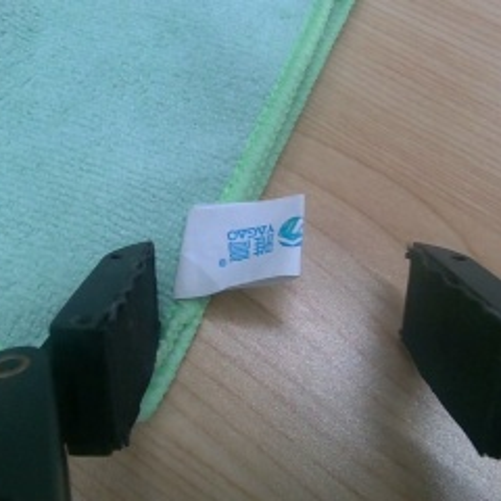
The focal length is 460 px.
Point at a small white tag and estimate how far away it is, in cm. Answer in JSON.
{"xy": [243, 236], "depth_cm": 11.0}
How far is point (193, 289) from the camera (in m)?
0.111
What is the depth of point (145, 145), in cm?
13.2
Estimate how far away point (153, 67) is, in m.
0.144
